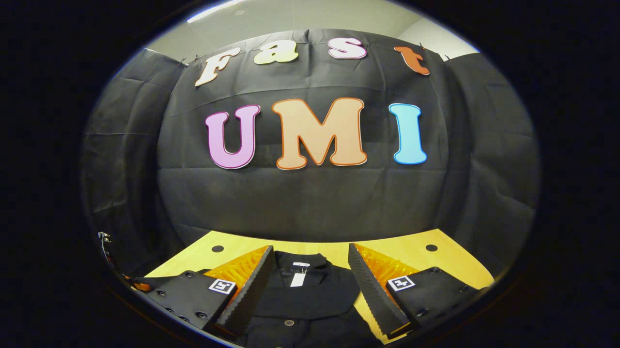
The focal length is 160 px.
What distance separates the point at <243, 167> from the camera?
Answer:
63 cm
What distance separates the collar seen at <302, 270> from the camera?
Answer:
44 cm
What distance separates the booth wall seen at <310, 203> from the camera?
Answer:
63 cm
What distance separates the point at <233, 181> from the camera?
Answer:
65 cm
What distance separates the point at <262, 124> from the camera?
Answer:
57 cm
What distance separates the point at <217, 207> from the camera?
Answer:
69 cm
